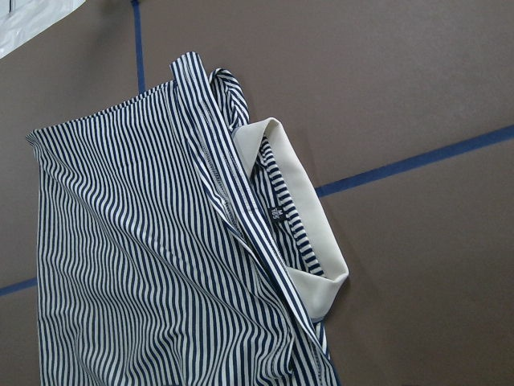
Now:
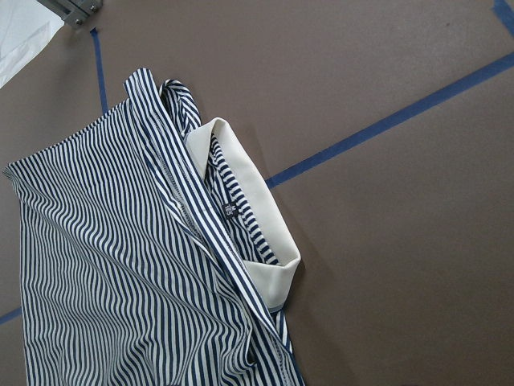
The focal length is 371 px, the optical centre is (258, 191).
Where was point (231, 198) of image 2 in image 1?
[279, 202]
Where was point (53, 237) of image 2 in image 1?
[76, 212]
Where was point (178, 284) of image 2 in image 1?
[215, 281]
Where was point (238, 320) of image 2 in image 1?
[277, 325]
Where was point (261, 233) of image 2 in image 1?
[309, 243]
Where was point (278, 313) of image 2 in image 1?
[318, 323]
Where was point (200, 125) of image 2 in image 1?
[249, 120]
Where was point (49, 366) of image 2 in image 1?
[64, 343]
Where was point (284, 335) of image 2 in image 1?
[324, 347]
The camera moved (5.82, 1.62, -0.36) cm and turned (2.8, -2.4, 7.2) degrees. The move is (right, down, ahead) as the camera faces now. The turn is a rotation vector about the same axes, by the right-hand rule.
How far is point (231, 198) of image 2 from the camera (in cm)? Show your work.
In image 1: (279, 202)
Lens distortion: small
With the camera's turn undone = (279, 202) rotated by (-2.8, 2.4, -7.2) degrees = (297, 216)
Parallax in x = 297 - 231 = 66 px
Pixels from centre = 297 - 258 = 39 px
Depth = (focal length · move right - pixels from centre · move ahead) / parallax = (371 · 5.82 - 39 · (-0.36)) / 66 = (2159.22 - (-14.04)) / 66 = 2173.26 / 66 = 32.9 cm
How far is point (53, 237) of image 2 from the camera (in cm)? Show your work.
In image 1: (76, 212)
Lens distortion: small
With the camera's turn undone = (76, 212) rotated by (-2.8, 2.4, -7.2) degrees = (99, 251)
Parallax in x = 99 - 53 = 46 px
Pixels from centre = 99 - 258 = -159 px
Depth = (focal length · move right - pixels from centre · move ahead) / parallax = (371 · 5.82 - (-159) · (-0.36)) / 46 = (2159.22 - 57.24) / 46 = 2101.98 / 46 = 45.7 cm
